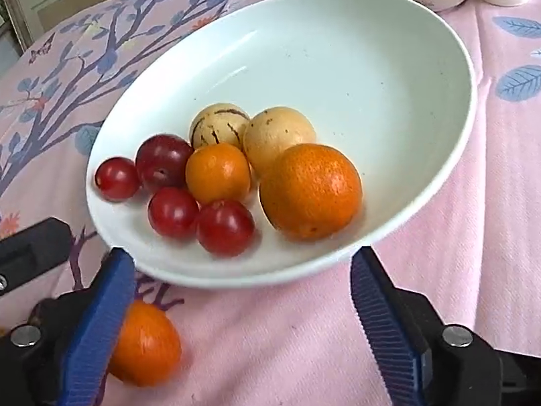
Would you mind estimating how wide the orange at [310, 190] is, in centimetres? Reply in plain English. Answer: 4.6 cm
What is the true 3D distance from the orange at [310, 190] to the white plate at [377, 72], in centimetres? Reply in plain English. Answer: Straight line: 13.4 cm.
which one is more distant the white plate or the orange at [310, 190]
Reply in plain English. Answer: That's the white plate.
